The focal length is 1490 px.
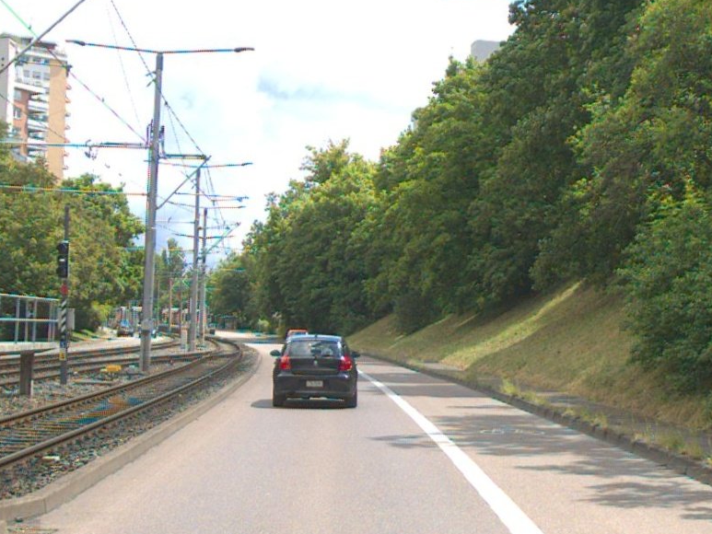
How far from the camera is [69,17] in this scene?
2578 cm

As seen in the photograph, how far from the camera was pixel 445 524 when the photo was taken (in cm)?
1194

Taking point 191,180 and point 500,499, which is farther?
point 191,180

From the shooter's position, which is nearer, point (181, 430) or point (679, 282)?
point (181, 430)

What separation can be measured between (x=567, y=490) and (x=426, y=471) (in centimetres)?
233

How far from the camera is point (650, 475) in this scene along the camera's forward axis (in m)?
16.1

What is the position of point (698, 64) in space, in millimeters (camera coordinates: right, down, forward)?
(6472, -3636, 28018)

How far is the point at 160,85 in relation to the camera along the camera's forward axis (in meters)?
52.8

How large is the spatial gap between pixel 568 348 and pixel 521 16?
17575mm

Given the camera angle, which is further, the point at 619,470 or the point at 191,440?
the point at 191,440

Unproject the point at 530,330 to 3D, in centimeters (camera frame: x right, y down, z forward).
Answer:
(687, 239, 5839)

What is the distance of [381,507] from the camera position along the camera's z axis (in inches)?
515

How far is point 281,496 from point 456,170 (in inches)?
2584

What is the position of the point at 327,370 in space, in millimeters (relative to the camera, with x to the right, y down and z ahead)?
(-559, 1929, 28961)

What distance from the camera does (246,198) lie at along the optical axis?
2070 inches

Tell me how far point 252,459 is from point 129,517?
5.45 meters

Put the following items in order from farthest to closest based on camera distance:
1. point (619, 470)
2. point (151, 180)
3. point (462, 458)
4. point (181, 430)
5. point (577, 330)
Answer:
point (151, 180), point (577, 330), point (181, 430), point (462, 458), point (619, 470)

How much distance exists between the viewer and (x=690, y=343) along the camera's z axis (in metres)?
23.2

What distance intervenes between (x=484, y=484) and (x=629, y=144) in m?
15.9

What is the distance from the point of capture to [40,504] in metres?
12.2

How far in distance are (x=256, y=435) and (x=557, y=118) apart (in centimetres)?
2980

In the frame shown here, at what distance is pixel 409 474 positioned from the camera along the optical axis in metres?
16.1

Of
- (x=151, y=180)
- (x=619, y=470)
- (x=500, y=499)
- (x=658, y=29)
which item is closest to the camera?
(x=500, y=499)
